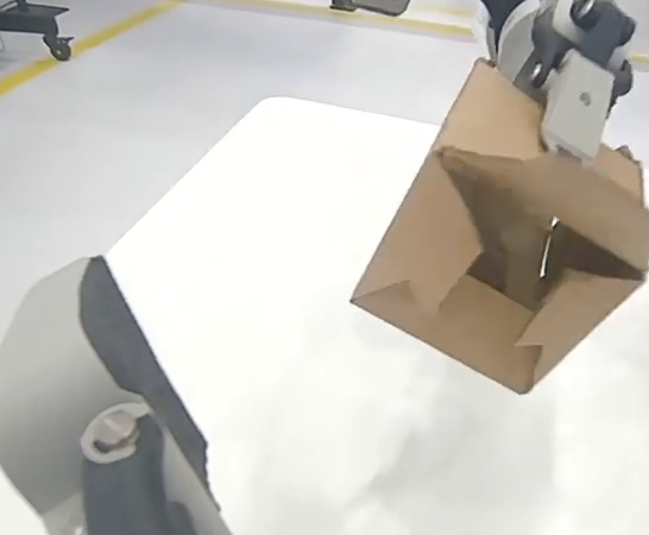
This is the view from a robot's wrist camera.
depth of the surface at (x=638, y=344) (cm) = 43
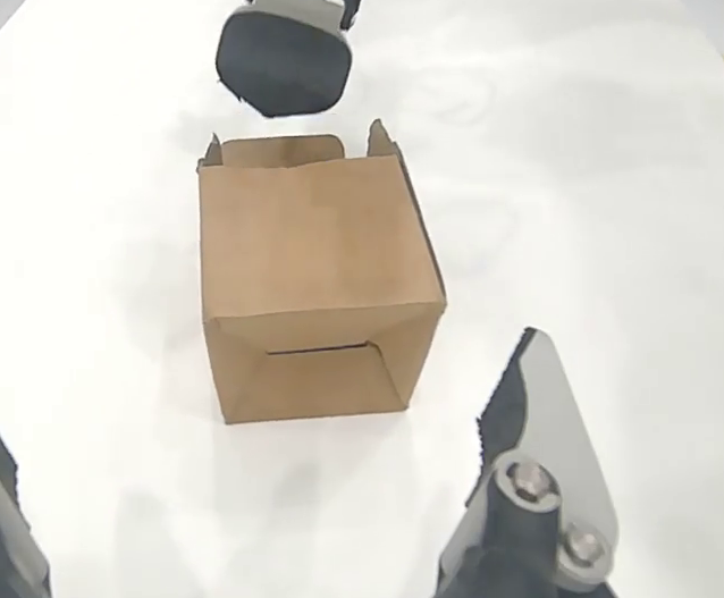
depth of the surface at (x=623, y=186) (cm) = 36
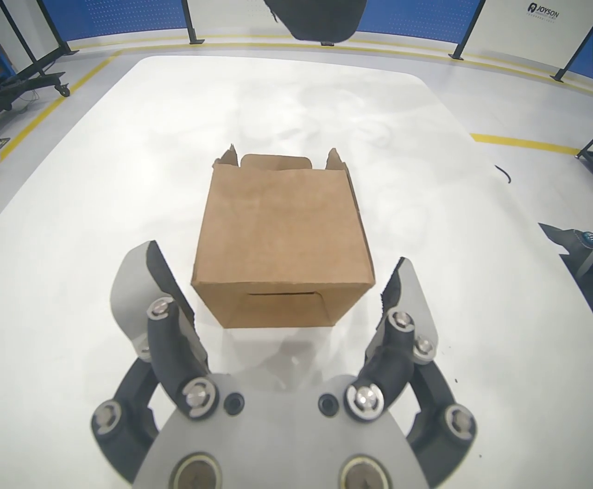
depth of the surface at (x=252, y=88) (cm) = 37
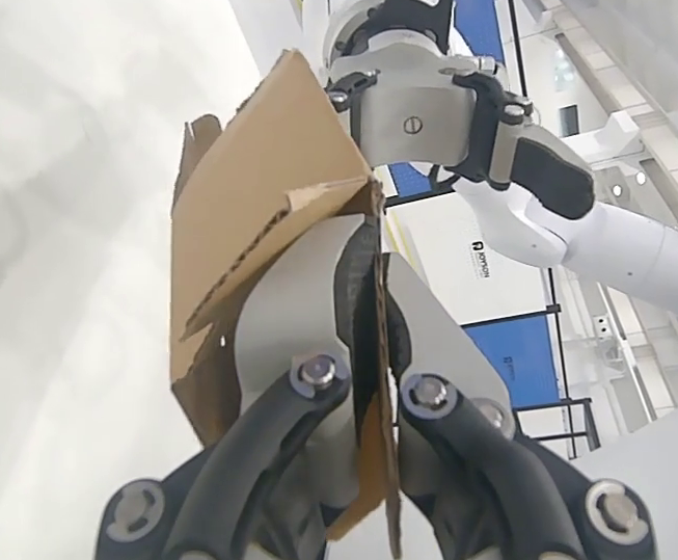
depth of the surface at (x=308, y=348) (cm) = 10
